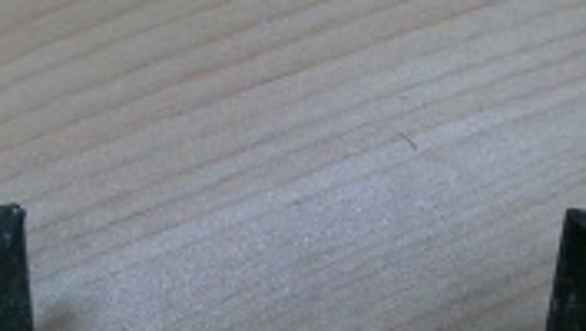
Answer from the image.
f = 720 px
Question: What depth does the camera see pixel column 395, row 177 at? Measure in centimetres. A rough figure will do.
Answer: 12 cm

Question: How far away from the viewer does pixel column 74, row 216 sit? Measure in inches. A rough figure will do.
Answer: 4 in

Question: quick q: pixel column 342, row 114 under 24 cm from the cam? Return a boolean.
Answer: true

